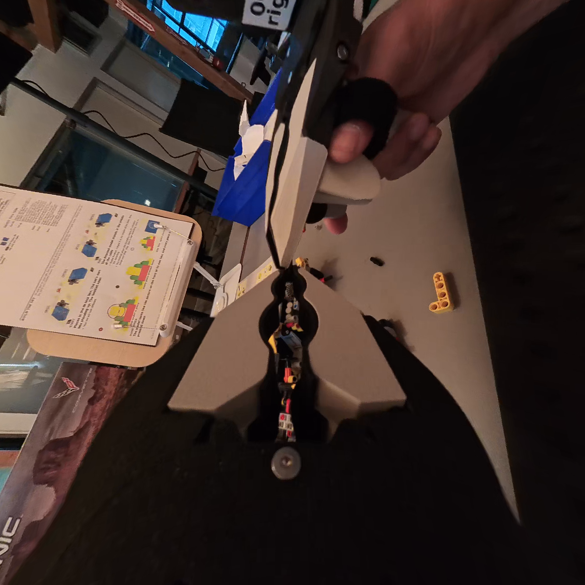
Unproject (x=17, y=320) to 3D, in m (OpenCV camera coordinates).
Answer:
(-0.491, 0.049, 0.438)

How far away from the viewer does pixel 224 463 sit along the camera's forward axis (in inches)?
1.95

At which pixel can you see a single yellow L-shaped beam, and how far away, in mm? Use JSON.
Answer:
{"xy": [442, 292], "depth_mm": 192}

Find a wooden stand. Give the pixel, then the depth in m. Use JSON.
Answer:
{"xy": [97, 352], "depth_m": 0.449}

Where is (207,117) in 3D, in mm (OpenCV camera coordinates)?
(-463, -954, 1338)

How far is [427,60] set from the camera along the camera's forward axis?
0.425 feet

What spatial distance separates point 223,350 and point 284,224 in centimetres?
7.8

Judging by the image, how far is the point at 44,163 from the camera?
129.70 inches

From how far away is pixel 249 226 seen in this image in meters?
0.682

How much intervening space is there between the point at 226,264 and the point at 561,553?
75.4cm

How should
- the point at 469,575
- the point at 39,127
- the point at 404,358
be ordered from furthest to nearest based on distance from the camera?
the point at 39,127 → the point at 404,358 → the point at 469,575

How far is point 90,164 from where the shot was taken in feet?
12.161

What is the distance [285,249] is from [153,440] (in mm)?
101

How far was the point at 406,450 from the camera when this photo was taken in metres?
0.056

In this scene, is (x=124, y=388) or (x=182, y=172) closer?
(x=124, y=388)

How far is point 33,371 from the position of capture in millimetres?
3012

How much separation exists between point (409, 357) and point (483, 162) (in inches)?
7.51

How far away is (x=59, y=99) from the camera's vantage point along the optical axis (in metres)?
3.469

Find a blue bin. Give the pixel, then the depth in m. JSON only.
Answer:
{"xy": [250, 177], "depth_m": 0.500}

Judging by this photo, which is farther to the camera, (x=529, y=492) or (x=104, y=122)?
(x=104, y=122)
